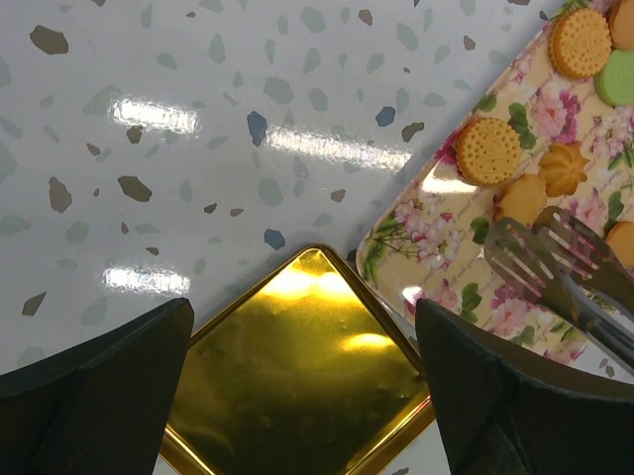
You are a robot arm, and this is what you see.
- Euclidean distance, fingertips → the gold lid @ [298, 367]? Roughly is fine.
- Approx. 146 mm
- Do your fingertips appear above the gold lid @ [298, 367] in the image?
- Yes
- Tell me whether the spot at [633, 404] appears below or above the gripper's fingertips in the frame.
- Below
